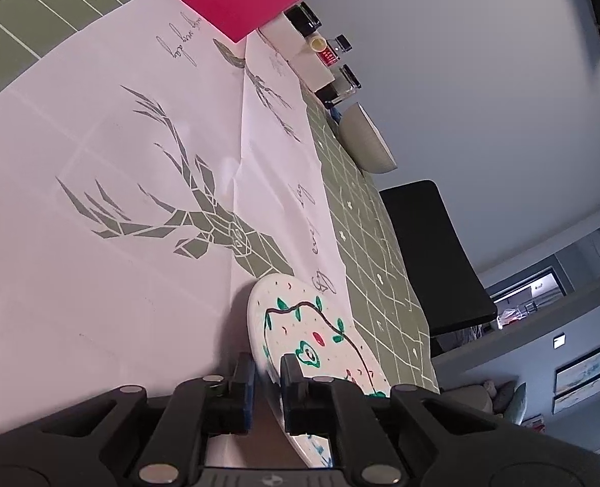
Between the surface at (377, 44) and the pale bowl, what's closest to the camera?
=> The nearer one is the pale bowl.
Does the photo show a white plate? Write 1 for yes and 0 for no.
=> 1
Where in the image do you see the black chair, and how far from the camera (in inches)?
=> (432, 260), 27.8 in
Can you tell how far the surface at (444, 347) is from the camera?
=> Somewhere near 133.2 in.
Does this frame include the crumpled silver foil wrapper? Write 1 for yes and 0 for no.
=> 0
